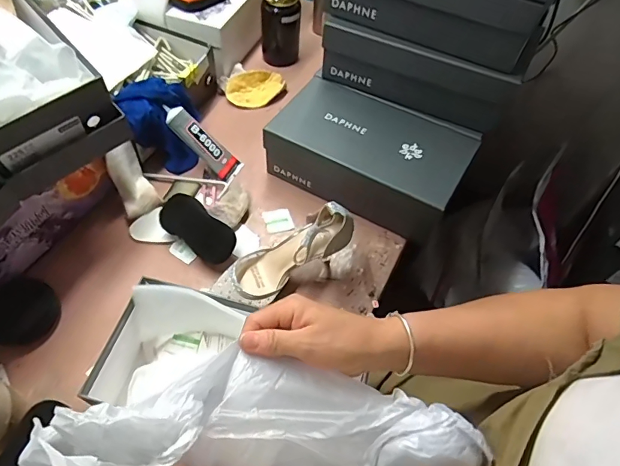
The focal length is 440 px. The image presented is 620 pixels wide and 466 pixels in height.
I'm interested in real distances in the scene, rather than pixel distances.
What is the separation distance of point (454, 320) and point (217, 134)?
0.649 meters

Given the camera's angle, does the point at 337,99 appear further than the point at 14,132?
Yes

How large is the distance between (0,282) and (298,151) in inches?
18.18

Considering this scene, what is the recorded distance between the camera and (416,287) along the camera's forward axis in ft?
3.046

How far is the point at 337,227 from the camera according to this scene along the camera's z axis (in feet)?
1.891

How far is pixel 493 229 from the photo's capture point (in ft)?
3.058

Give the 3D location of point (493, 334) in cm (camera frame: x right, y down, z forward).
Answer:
(15.9, 8.9, 38.5)

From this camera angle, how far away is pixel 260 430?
32.1 cm

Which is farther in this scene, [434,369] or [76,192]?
[76,192]

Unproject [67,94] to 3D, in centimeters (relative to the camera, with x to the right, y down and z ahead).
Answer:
(-27.9, -15.8, 50.0)

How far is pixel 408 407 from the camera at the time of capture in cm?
35.6

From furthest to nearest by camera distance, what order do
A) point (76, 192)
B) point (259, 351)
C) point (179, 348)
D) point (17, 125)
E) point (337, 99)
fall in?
point (337, 99), point (76, 192), point (179, 348), point (17, 125), point (259, 351)

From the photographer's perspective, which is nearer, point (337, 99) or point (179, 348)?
point (179, 348)

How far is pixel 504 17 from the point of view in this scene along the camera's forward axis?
586 millimetres

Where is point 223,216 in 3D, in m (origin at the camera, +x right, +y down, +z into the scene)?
(-0.137, -0.024, 0.680)

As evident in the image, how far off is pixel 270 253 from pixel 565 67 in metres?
0.772

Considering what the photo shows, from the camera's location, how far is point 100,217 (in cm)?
67.3

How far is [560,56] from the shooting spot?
0.949 metres

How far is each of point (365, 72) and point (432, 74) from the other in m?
0.107

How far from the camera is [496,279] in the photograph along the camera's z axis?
85.8 centimetres

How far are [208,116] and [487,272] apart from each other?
629 mm

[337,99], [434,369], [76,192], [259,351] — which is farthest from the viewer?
[337,99]

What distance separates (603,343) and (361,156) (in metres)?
0.420
